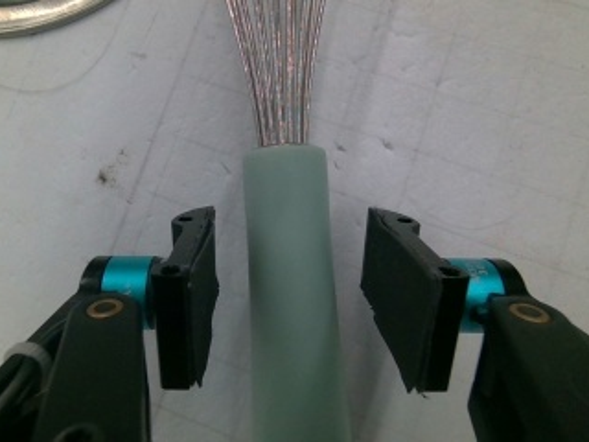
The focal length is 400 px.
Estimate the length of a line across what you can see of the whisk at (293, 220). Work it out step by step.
Real size: about 1.8 cm
Edge pixels: (247, 223), (328, 218)
Size in pixels = sqrt((328 - 247)^2 + (223 - 218)^2) = 81 px
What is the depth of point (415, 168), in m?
0.120
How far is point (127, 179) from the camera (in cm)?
12.6
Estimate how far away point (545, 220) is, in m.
0.115
